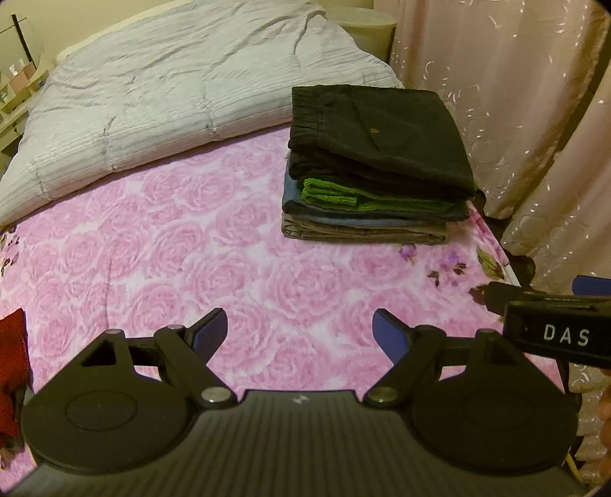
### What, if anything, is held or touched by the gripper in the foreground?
Nothing

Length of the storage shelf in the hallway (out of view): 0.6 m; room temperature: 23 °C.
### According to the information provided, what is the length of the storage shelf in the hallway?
The storage shelf in the hallway is 0.6 m long.

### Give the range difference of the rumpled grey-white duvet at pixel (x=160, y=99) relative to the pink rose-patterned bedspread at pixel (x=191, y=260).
Around 14.8 cm

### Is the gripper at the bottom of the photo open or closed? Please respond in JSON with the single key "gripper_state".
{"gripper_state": "open"}

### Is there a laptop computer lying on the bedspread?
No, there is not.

